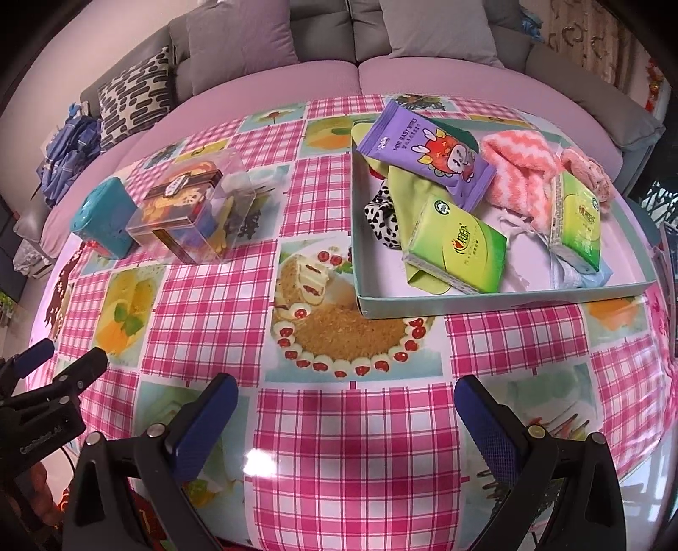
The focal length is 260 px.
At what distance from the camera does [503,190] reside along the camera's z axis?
175 millimetres

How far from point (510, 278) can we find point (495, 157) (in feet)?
0.338

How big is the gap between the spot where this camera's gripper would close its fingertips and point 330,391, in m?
0.032

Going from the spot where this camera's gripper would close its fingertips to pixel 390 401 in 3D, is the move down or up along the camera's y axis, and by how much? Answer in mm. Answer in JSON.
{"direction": "down", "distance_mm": 24}

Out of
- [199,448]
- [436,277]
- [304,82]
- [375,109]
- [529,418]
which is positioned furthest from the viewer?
[304,82]

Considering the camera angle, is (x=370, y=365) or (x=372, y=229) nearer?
(x=370, y=365)

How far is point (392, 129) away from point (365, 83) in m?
0.541

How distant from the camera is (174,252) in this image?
0.663 feet

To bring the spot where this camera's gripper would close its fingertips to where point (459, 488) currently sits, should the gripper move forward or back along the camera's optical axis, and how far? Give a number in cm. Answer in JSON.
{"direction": "back", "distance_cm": 2.0}

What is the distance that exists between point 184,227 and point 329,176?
6.05 inches

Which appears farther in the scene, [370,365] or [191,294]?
[191,294]

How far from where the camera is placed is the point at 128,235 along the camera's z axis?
24.4cm

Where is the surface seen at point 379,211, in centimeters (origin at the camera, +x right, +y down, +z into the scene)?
(2.5, -6.1, 17.3)

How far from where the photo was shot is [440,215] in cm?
14.8

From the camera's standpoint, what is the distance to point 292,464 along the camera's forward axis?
0.130m

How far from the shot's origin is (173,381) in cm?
16.6

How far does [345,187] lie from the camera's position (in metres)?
0.238

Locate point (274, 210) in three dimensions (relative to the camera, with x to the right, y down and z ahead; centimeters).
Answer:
(-6.7, -8.5, 23.6)

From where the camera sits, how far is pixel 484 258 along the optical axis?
0.146 m

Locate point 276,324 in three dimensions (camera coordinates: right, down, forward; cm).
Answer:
(-4.8, 1.8, 18.1)

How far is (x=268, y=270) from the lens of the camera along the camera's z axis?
0.668ft

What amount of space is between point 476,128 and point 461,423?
31.3 cm

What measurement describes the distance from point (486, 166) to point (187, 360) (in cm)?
28.7

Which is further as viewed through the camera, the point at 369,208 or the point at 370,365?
the point at 369,208

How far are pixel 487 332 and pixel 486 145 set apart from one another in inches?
6.13

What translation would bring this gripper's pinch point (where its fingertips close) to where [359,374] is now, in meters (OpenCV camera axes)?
(0.008, 0.010, 0.027)

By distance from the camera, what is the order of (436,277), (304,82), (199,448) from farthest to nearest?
(304,82) → (436,277) → (199,448)
